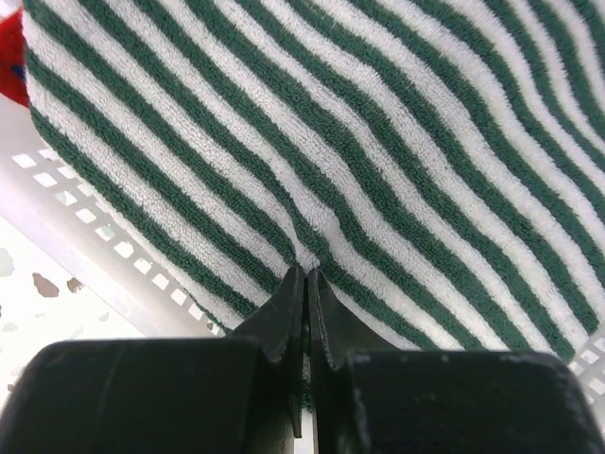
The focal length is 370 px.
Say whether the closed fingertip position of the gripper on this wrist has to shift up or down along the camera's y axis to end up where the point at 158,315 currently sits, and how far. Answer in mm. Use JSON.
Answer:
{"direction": "down", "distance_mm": 40}

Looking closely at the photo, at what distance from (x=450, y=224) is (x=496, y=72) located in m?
0.064

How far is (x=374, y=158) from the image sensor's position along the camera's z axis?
0.148 m

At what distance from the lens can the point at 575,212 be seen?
0.536ft

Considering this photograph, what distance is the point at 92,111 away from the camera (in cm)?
14.5

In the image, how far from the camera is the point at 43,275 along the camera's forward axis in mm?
247

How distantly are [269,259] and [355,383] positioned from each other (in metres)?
0.122

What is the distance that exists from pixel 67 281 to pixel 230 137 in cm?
18.1

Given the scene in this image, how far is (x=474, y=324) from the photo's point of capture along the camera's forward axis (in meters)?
0.163

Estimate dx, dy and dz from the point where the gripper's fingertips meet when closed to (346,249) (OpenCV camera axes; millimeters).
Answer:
(16, -11, 5)

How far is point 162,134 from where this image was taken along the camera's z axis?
14.8 centimetres

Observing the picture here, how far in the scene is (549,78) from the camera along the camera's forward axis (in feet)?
0.516

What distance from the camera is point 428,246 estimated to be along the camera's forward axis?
0.519 feet

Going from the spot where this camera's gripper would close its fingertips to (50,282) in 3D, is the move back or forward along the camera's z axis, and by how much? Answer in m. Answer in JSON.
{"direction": "forward", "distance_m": 0.099}

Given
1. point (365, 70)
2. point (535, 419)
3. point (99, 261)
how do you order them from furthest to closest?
point (99, 261), point (365, 70), point (535, 419)

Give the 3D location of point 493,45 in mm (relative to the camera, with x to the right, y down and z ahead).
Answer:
(73, -74, 145)

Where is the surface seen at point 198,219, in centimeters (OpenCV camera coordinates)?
(-4.5, -0.5, 15.1)

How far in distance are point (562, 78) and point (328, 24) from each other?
0.105m

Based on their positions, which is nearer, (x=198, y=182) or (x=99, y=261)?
(x=198, y=182)

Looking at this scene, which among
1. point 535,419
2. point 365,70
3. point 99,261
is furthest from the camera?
point 99,261

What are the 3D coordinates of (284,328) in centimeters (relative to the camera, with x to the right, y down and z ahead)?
(-0.6, 2.2, 8.6)

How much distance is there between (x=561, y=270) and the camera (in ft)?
0.539

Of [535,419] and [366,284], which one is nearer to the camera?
[535,419]

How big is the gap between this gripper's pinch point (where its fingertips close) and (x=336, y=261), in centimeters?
1.4

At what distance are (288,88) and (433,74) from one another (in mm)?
56

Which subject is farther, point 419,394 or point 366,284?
point 366,284

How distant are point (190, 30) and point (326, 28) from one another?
5.3 centimetres
